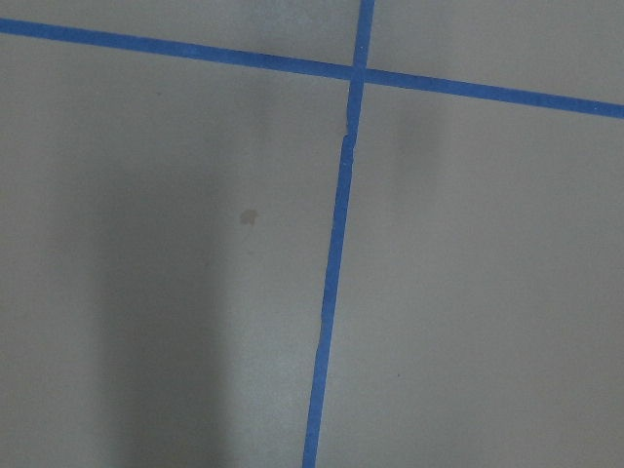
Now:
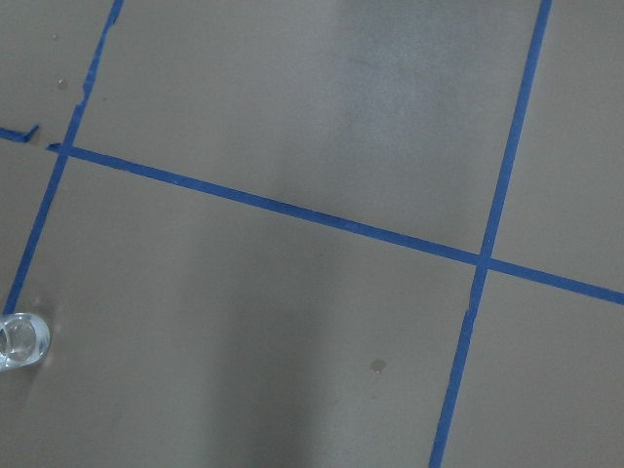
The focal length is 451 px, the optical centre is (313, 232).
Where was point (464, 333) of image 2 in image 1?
[344, 164]
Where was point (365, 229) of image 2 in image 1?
[208, 53]
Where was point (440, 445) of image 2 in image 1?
[331, 291]
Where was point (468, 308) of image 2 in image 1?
[346, 133]
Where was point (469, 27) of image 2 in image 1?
out of view
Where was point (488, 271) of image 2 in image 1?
[365, 85]
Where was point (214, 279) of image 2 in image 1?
[27, 143]
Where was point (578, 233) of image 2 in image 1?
[465, 24]
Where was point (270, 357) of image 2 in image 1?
[118, 227]
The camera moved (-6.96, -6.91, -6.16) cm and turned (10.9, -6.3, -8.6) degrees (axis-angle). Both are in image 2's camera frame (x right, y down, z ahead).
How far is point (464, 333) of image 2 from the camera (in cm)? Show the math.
Same point in image 1: (344, 164)
Lens distortion: small
With the camera's turn undone = (344, 164) rotated by (-10.9, 6.3, 8.6) degrees = (397, 259)
Disparity in y = 259 - 333 = -74 px
Pixels from centre = 259 - 232 = 27 px
Depth = (focal length * move down - pixels from centre * move ahead) / disparity = (451 * (-6.91) - 27 * (-6.16)) / (-74) = (-3116.41 - (-166.32)) / (-74) = -2950.09 / (-74) = 39.9 cm
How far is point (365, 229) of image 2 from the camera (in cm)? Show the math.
Same point in image 1: (208, 53)
Lens distortion: small
With the camera's turn undone = (208, 53) rotated by (-10.9, 6.3, 8.6) degrees = (283, 139)
Disparity in y = 139 - 229 = -90 px
Pixels from centre = 139 - 232 = -93 px
Depth = (focal length * move down - pixels from centre * move ahead) / disparity = (451 * (-6.91) - (-93) * (-6.16)) / (-90) = (-3116.41 - 572.88) / (-90) = -3689.29 / (-90) = 41.0 cm
